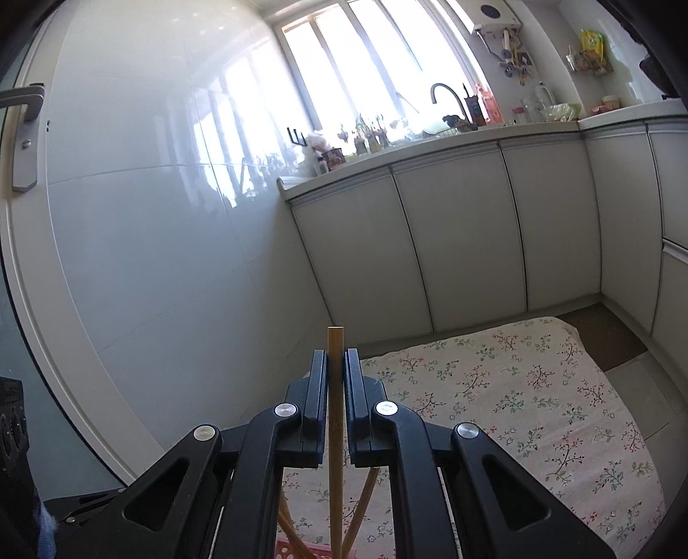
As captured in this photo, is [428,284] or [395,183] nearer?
[395,183]

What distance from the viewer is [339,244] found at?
969mm

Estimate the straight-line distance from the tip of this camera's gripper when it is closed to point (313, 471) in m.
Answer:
0.309

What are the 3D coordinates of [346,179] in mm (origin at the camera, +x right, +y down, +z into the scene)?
(36, -388, 868)

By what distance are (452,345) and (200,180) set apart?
701 millimetres

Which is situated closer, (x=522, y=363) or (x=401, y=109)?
(x=522, y=363)

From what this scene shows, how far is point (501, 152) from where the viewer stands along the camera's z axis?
669mm

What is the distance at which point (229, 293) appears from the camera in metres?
0.612

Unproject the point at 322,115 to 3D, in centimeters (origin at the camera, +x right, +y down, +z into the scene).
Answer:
(-8.3, -110.4, 139.7)

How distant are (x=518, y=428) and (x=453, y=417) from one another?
0.107 meters

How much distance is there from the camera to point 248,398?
0.584 meters

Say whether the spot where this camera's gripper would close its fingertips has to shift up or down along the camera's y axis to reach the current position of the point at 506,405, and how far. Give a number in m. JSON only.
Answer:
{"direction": "down", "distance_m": 0.137}

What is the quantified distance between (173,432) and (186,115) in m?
0.765

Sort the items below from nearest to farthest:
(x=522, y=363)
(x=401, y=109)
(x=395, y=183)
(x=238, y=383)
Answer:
(x=522, y=363)
(x=238, y=383)
(x=395, y=183)
(x=401, y=109)

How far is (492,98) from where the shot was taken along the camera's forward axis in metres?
0.961

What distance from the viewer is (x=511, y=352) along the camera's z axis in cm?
40.2

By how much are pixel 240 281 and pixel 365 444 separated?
2.106 ft

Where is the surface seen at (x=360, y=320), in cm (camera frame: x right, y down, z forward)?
(10.1, 12.0, 106.3)

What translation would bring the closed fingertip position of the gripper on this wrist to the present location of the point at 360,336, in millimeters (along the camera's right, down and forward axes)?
(100, 158, 967)

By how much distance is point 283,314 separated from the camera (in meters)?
0.801

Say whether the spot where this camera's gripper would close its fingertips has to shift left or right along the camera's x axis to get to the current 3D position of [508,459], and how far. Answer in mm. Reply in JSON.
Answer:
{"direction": "right", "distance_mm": 47}

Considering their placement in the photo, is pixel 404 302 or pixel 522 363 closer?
pixel 522 363

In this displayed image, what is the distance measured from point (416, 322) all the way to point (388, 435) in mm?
974

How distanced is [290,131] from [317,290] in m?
0.785

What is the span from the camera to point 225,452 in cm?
6.2

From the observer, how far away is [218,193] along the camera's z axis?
0.623 metres

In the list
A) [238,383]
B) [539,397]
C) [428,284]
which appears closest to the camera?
[539,397]
